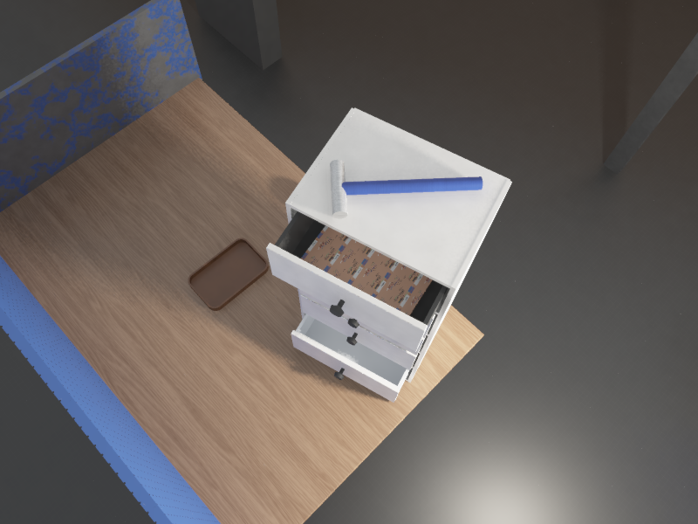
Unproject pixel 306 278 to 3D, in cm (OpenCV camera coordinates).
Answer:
(-7.7, 3.0, 110.2)

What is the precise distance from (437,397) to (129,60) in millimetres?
1753

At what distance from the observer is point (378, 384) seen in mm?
1552

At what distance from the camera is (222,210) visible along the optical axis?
6.152ft

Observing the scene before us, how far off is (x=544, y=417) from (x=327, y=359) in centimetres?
135.9

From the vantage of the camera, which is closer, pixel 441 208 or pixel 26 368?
pixel 441 208

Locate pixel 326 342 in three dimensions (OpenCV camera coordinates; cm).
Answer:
(-6.3, 22.7, 169.2)

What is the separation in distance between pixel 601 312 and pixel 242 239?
1.78 m

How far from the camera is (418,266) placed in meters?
1.06

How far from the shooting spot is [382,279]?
1.18 m

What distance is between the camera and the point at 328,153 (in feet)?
3.78

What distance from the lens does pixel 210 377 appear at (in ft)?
5.43

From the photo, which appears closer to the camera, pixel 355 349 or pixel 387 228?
pixel 387 228

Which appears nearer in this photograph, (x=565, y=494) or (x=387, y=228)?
(x=387, y=228)

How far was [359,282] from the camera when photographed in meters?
1.17

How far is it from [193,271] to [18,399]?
131.2cm

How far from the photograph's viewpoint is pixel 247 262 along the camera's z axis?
5.907 ft

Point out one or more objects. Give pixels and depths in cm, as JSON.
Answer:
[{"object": "tray", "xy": [228, 274], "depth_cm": 178.2}, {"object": "hammer", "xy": [390, 187], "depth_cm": 109.5}]
